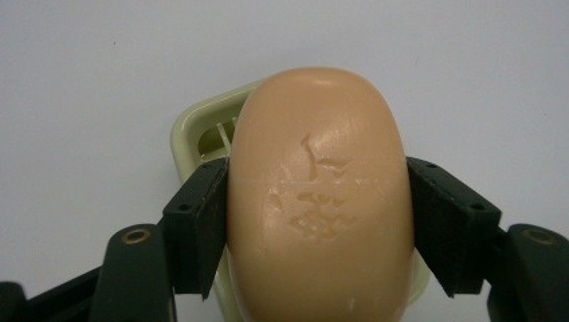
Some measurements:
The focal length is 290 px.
Pixel (149, 192): less than 9 cm from camera? (Y/N) -> N
In terms of depth, which comes first from the camera: pixel (255, 189) or pixel (495, 69)? -> Pixel (255, 189)
How far away does pixel (152, 144) sit from the point where this was shot? Roughly is fine. -> About 17 cm
What is the distance between the camera and pixel (18, 141)? Roughly is fine. -> About 18 cm
How far from the camera would you say pixel (248, 287) is? Roughly is fine. -> About 7 cm
